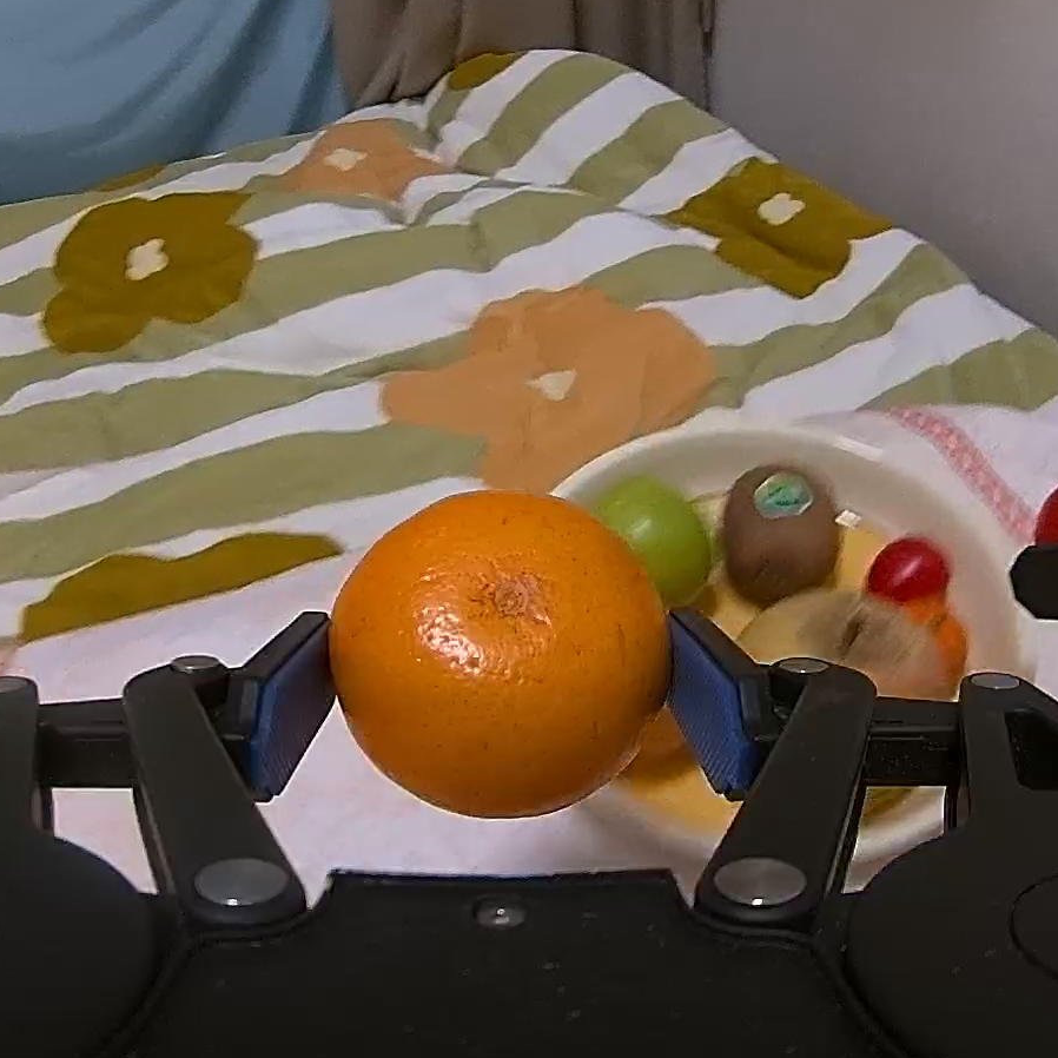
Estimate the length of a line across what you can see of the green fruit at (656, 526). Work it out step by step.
Actual span ≈ 4.9 cm
Opposite edges: (622, 482), (703, 586)
Span in pixels = √((703 - 622)² + (586 - 482)²) = 132 px
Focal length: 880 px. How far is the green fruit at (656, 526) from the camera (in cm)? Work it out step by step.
Depth = focal length · actual span / span in pixels = 880 · 4.9 / 132 = 32.7 cm
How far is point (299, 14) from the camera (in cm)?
132.1
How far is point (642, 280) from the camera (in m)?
0.816
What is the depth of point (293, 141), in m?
1.239
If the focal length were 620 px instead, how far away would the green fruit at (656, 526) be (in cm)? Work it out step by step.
Depth = focal length · actual span / span in pixels = 620 · 4.9 / 132 = 23.0 cm
